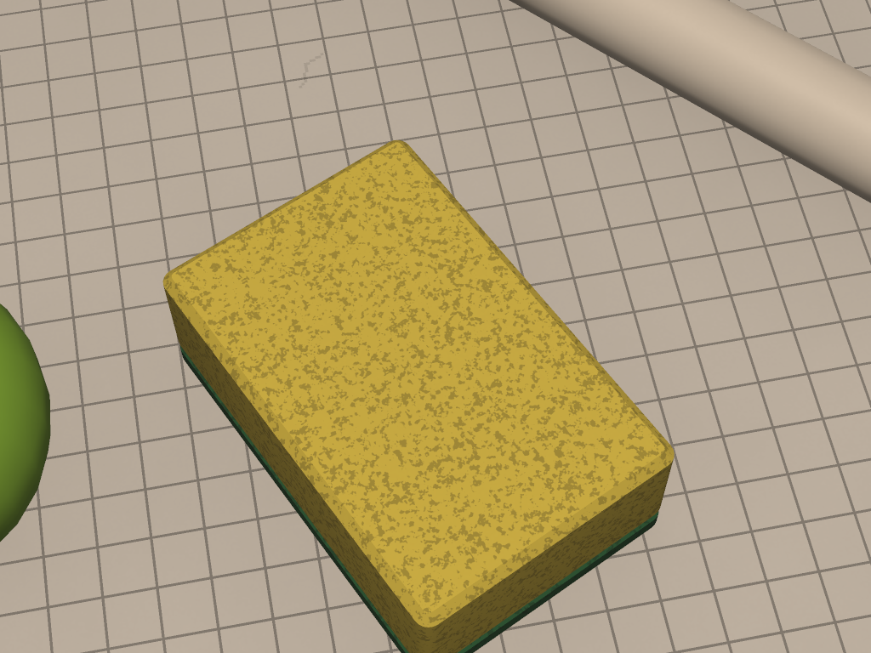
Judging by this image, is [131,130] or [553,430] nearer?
[553,430]

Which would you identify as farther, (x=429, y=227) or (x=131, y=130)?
(x=131, y=130)

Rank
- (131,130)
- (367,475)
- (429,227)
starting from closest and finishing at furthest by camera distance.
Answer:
(367,475) < (429,227) < (131,130)

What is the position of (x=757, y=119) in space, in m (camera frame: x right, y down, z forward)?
(0.073, -0.047, 0.398)

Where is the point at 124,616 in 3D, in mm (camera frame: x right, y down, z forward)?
(-63, 59, 356)

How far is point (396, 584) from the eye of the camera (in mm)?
325

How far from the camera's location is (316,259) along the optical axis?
1.175 ft

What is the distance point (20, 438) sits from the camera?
1.088 ft

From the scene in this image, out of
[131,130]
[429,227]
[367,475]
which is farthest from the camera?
[131,130]

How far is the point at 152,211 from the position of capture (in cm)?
40.5

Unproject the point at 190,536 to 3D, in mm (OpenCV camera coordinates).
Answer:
(-51, 44, 365)

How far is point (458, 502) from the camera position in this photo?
0.33m

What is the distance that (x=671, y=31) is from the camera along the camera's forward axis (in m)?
0.40

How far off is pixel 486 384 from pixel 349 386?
2.7cm

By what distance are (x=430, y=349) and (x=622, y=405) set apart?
3.9 cm

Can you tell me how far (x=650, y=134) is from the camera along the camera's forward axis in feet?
1.36

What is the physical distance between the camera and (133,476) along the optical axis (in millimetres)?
372

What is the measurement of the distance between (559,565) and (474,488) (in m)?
0.03

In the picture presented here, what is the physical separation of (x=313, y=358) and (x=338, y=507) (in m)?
0.03

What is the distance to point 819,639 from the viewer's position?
354 millimetres

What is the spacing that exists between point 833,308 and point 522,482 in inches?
3.88

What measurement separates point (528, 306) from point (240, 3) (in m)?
0.13
